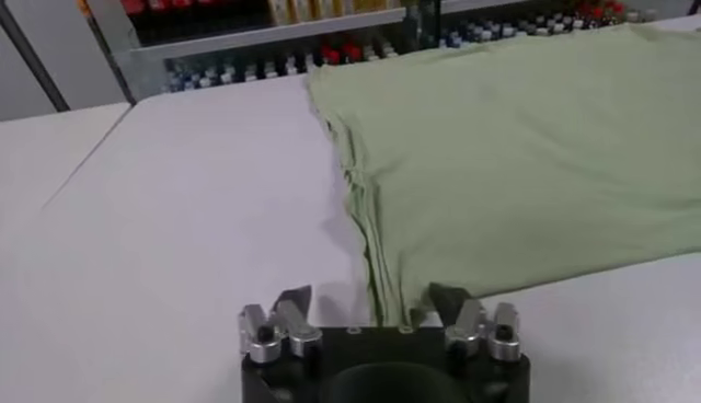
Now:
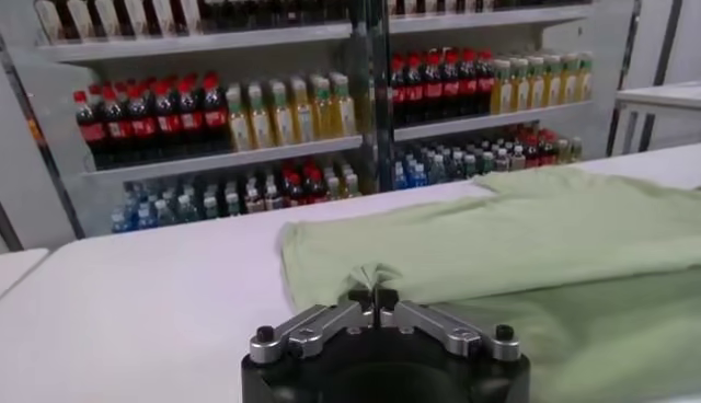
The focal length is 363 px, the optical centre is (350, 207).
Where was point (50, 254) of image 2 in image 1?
[131, 109]
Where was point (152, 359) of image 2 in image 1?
[240, 177]
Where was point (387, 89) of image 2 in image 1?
out of view
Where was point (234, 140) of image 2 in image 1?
[273, 13]
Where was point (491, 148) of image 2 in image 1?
[546, 23]
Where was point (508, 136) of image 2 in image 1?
[568, 9]
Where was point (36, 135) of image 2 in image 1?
[83, 7]
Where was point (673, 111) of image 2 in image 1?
out of view
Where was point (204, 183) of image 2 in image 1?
[243, 63]
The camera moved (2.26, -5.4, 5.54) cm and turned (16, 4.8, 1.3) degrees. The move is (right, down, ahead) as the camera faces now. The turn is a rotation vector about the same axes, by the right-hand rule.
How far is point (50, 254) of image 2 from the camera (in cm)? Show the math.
In image 1: (131, 109)
Lens distortion: small
Without the rotation = (131, 109) rotated by (-16, -4.8, -1.3) degrees = (95, 216)
Parallax in x = 95 - 50 = 45 px
Pixels from centre = 95 - 350 = -255 px
Depth = (focal length * move right - pixels from centre * move ahead) / parallax = (363 * 2.26 - (-255) * 5.54) / 45 = (820.38 - (-1412.7)) / 45 = 2233.08 / 45 = 49.6 cm
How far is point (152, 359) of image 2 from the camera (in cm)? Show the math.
In image 1: (240, 177)
Lens distortion: small
Without the rotation = (240, 177) rotated by (-16, -4.8, -1.3) degrees = (204, 283)
Parallax in y = 283 - 359 = -76 px
Pixels from centre = 283 - 207 = 76 px
Depth = (focal length * move down - pixels from centre * move ahead) / parallax = (363 * (-5.4) - 76 * 5.54) / (-76) = (-1960.2 - 421.04) / (-76) = -2381.24 / (-76) = 31.3 cm
